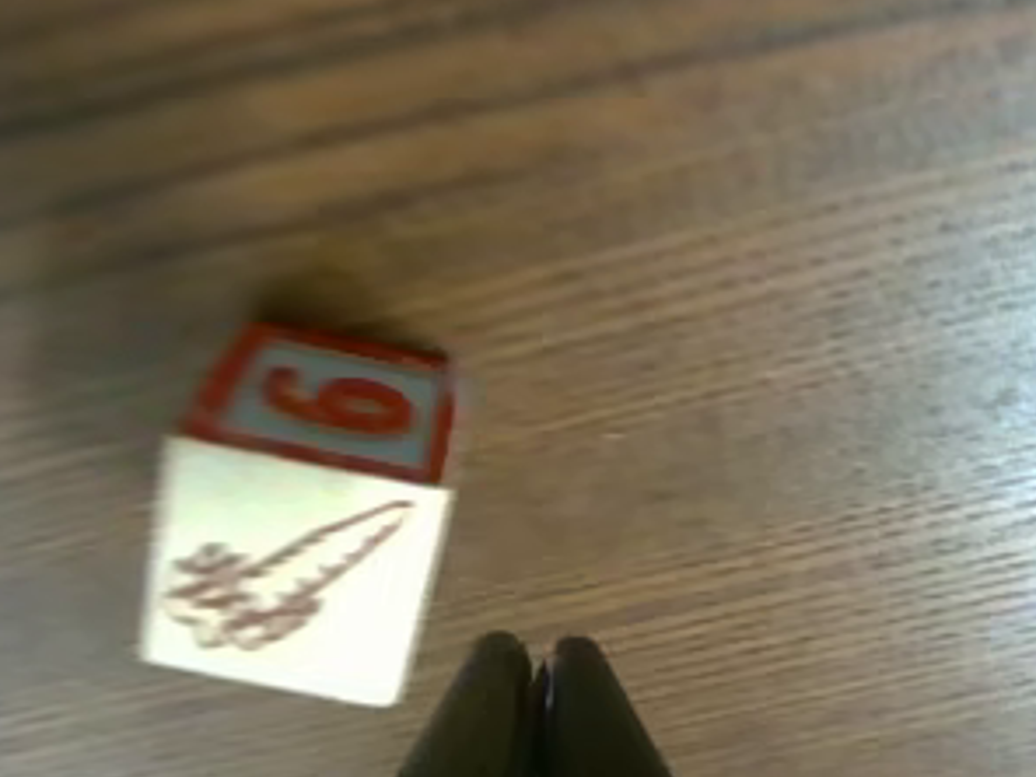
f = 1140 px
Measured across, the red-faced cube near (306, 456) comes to 3.1 centimetres.
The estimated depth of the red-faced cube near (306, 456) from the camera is 12.1 centimetres.
